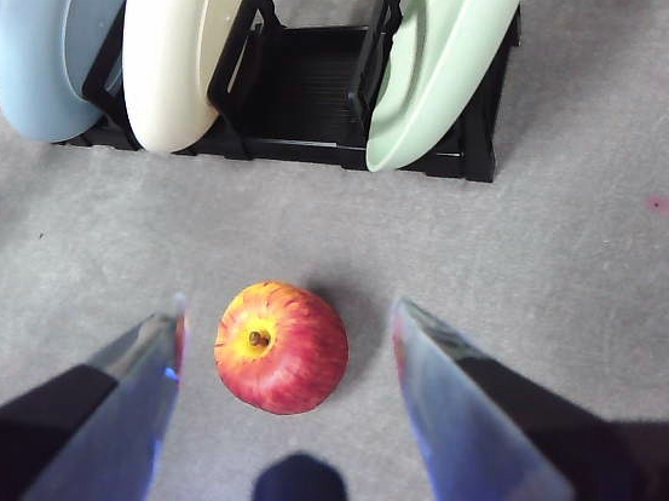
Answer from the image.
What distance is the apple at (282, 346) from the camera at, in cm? 27.6 cm
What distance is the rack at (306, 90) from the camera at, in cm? 42.3 cm
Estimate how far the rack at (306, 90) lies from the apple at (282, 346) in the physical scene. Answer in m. 0.220 m
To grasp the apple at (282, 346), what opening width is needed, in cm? 7.3 cm
